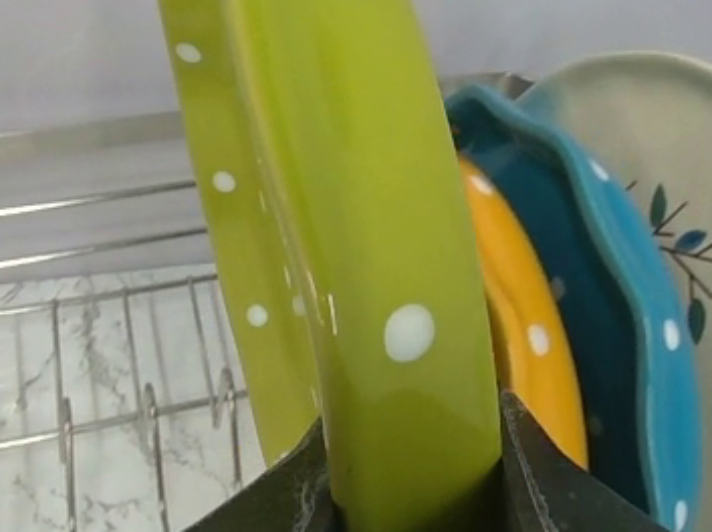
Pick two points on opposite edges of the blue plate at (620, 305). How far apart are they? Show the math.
True size: about 11.6 cm
Opposite edges: (523, 111), (693, 525)
Apparent size = sqrt((693 - 523)^2 + (525 - 111)^2) = 448 px
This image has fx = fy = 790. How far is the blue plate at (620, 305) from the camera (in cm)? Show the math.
Distance = focal length * true size / apparent size = 790 * 11.6 / 448 = 20.5 cm
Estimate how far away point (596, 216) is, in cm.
19.1
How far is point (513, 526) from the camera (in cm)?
9.4
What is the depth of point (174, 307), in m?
0.379
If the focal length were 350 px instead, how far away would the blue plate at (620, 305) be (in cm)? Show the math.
Distance = focal length * true size / apparent size = 350 * 11.6 / 448 = 9.1 cm
